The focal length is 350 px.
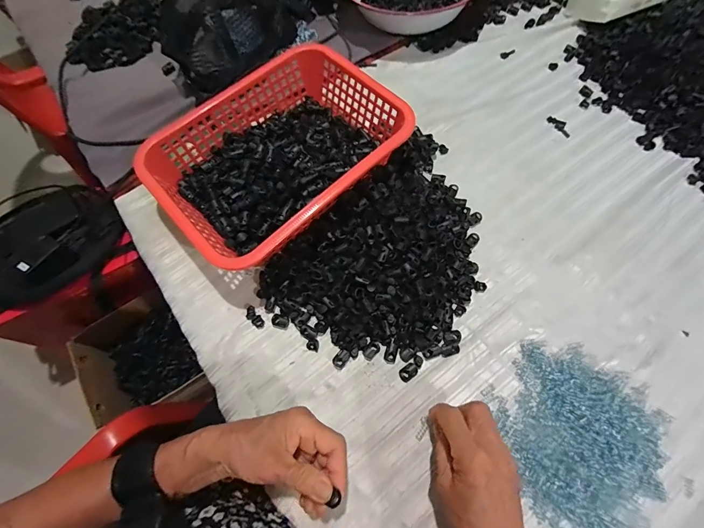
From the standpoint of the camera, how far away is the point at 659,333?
40.5 cm

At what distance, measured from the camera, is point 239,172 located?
1.489 ft

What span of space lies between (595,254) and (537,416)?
0.723 ft

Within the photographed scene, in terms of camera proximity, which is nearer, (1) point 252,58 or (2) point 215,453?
(2) point 215,453

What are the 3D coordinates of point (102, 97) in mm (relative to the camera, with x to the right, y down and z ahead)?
(-384, -256, 534)

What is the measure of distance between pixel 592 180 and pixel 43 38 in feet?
3.035

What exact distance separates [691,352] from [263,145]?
0.572 meters

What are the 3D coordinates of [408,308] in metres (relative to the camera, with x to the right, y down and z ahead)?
(0.065, 0.052, 0.399)

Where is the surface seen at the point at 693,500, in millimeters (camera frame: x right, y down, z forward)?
(339, 234, 343)

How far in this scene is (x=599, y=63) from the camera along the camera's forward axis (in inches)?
22.21

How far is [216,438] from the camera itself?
11.42 inches

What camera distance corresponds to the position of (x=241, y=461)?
0.912 feet

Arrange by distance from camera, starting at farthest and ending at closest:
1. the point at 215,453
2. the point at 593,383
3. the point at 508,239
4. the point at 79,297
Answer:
the point at 79,297, the point at 508,239, the point at 593,383, the point at 215,453

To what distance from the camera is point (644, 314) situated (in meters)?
0.414

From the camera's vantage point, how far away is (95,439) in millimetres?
389

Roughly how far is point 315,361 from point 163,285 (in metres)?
0.209

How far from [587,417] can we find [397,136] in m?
0.368

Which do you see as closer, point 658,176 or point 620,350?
point 620,350

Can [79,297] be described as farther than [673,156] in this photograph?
Yes

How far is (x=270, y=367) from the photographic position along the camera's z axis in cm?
39.3

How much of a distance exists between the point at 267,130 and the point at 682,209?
57.4 centimetres

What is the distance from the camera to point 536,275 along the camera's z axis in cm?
43.4

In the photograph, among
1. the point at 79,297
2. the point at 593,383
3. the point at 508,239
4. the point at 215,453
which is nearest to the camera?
the point at 215,453
